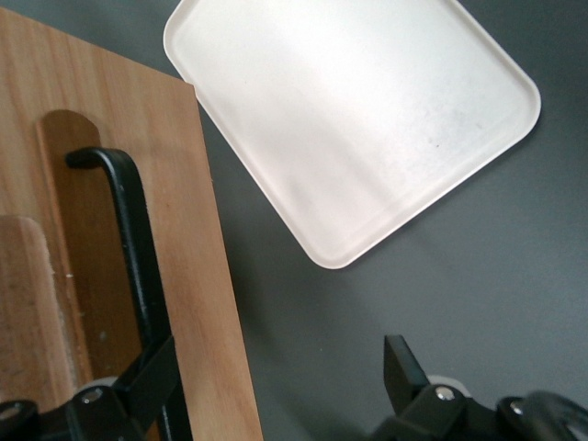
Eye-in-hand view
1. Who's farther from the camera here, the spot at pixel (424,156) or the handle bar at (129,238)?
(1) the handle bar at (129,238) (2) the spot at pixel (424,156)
(2) the spot at pixel (424,156)
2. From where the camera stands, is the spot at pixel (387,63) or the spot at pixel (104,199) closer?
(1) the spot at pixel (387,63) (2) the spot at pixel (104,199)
(2) the spot at pixel (104,199)
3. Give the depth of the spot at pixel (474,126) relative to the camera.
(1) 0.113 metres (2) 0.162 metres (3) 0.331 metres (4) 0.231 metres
(3) 0.331 metres
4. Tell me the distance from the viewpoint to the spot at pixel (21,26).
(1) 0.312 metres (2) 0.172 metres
(2) 0.172 metres
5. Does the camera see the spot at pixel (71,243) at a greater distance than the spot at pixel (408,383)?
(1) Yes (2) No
(1) Yes
